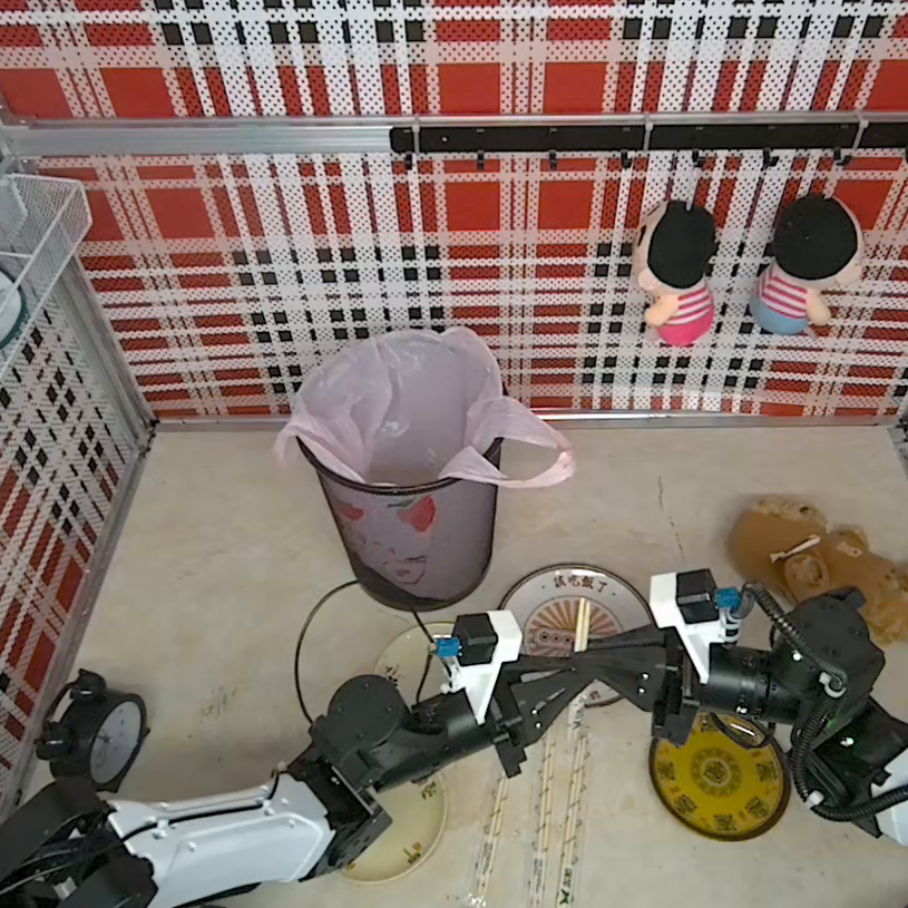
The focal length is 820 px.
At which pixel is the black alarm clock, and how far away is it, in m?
(91, 732), 0.825 m
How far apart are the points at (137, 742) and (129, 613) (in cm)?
19.7
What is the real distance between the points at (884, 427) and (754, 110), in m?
0.55
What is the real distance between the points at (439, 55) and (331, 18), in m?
0.12
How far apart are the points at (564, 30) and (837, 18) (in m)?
0.28
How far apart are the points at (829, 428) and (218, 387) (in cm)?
93.4
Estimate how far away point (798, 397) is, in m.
1.26
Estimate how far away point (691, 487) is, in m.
1.16
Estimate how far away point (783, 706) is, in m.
0.65
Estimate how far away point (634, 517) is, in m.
1.15
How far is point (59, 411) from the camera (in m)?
1.07
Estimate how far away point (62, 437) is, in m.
1.07
